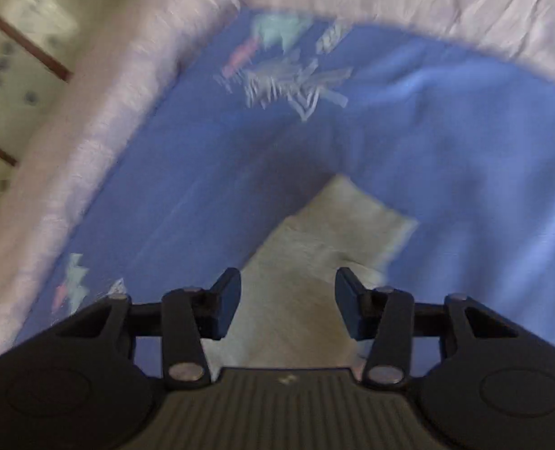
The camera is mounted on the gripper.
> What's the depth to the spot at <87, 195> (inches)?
24.3
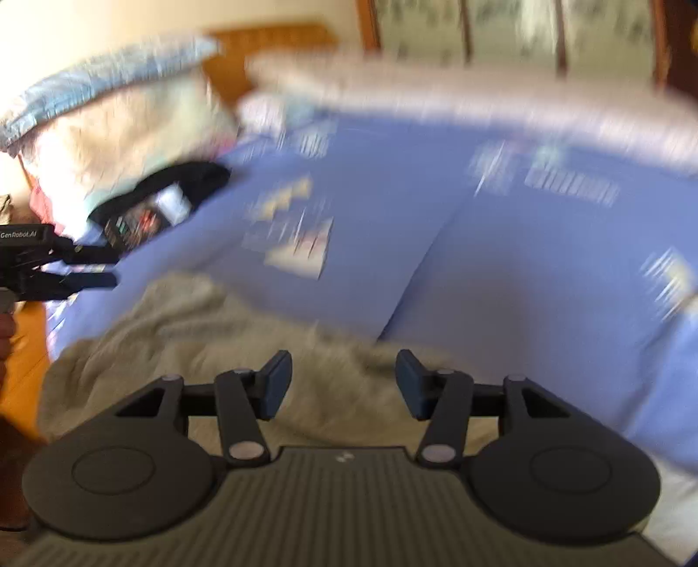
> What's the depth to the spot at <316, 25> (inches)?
53.4
